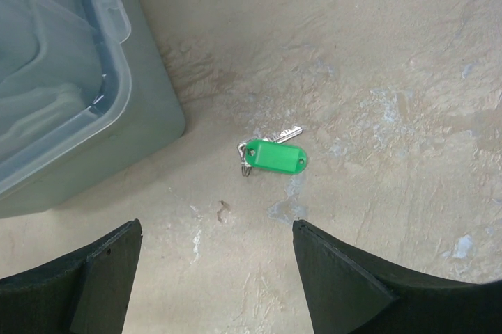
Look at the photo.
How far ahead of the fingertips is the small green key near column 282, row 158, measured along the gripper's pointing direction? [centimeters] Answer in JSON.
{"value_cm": 8.5}
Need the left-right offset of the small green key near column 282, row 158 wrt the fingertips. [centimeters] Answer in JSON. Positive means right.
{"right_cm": 4.9}
